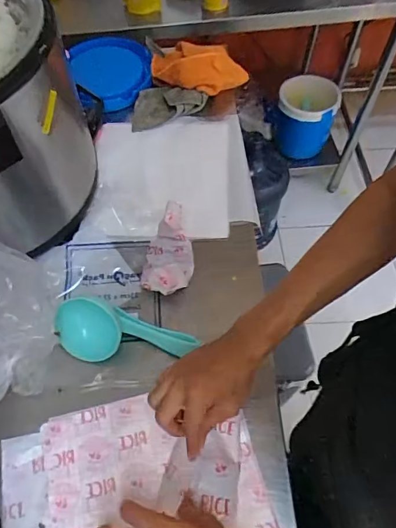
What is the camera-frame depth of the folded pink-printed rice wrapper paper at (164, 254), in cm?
63.9
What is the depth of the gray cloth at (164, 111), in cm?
87.5
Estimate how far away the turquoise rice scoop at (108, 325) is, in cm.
60.6
